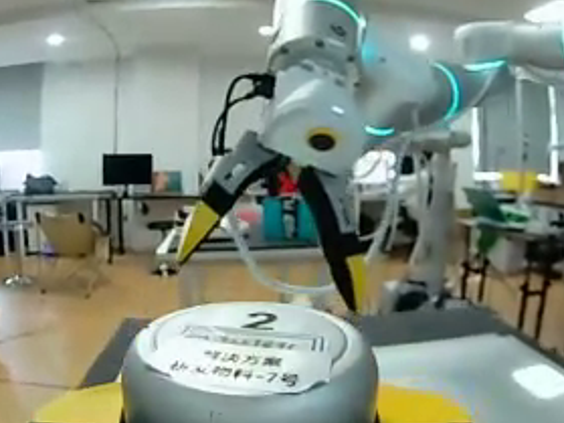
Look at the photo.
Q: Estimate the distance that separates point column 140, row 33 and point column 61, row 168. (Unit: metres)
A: 1.901
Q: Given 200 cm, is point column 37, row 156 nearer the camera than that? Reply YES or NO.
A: NO
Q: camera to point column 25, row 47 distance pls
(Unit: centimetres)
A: 399.5
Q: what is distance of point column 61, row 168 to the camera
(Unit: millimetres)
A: 4691
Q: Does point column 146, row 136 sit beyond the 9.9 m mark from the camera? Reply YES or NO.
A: NO
